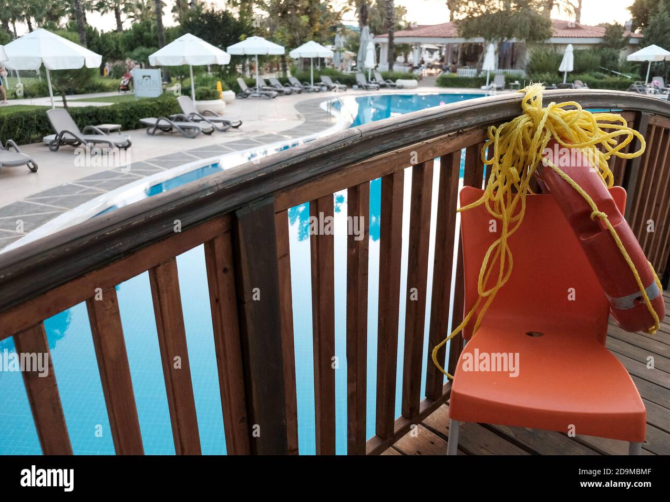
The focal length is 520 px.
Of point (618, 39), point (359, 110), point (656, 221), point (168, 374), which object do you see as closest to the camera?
point (168, 374)

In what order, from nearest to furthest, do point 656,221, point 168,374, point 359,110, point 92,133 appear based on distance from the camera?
point 168,374 < point 656,221 < point 92,133 < point 359,110

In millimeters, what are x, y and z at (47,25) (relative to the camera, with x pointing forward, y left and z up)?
(31902, 17728, 13886)

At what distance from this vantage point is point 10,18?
4157cm

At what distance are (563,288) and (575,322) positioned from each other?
0.15m

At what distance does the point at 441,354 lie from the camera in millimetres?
2390

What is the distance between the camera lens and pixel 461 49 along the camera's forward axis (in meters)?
38.8

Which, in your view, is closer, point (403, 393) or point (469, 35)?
point (403, 393)

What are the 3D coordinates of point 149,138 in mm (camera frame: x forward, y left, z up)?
(12397, 4447, 2689)

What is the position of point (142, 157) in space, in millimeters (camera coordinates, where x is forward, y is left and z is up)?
(10037, 3733, 1810)

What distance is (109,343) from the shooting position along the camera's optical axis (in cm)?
105

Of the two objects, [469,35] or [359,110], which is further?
[469,35]

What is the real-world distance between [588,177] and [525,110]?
0.36m

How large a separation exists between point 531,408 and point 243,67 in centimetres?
3137

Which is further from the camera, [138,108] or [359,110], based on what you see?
[359,110]

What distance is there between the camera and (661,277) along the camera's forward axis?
3555 millimetres

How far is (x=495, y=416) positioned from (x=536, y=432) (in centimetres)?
64

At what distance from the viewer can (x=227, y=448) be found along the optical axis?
1.37 meters

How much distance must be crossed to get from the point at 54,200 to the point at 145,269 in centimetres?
709

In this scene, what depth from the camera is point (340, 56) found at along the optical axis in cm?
3687

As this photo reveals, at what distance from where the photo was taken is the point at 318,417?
1.64 m

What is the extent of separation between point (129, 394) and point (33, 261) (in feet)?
1.27

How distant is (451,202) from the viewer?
1.92 meters
